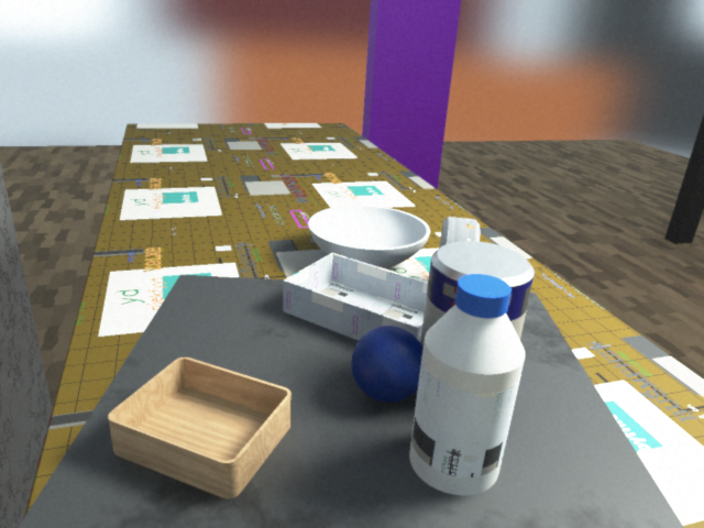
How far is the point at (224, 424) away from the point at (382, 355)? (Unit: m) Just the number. 0.120
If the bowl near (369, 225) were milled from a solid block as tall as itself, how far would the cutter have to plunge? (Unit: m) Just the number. 0.037
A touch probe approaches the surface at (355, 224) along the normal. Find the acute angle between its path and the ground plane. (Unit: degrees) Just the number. 41
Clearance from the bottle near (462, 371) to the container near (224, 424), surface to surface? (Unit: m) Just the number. 0.085
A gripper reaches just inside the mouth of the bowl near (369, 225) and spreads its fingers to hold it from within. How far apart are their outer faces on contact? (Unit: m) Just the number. 0.133
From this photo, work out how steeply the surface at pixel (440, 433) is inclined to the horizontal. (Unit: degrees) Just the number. 90
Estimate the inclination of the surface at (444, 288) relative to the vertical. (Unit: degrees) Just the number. 0
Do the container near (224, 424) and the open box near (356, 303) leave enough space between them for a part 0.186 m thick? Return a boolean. false
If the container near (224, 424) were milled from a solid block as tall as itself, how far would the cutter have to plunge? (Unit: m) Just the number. 0.026
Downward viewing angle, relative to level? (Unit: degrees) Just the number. 25
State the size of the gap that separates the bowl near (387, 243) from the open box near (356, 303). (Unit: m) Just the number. 0.006
